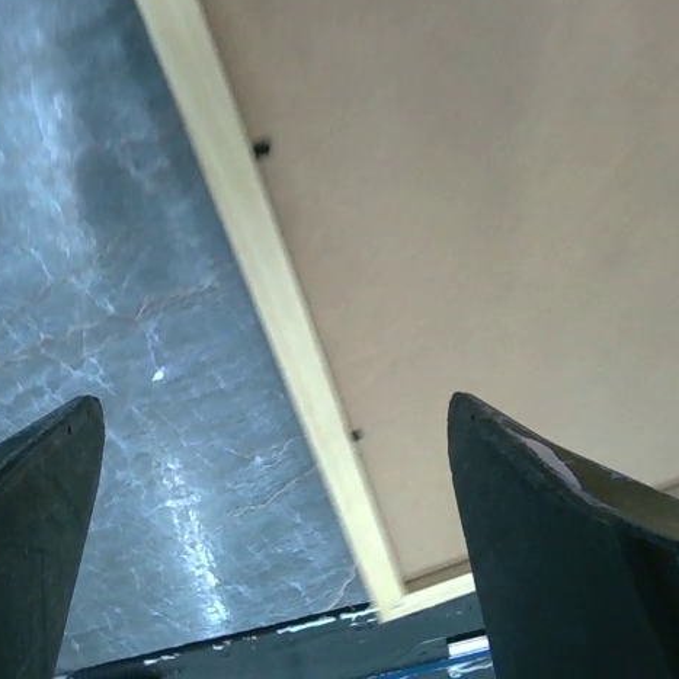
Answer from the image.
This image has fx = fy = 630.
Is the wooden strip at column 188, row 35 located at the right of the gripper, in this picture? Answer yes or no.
No.
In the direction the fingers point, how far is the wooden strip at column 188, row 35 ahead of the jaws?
9.9 cm or so.
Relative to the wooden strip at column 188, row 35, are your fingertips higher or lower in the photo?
The fingertips are lower in the photo.
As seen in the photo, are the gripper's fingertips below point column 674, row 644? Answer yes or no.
No.
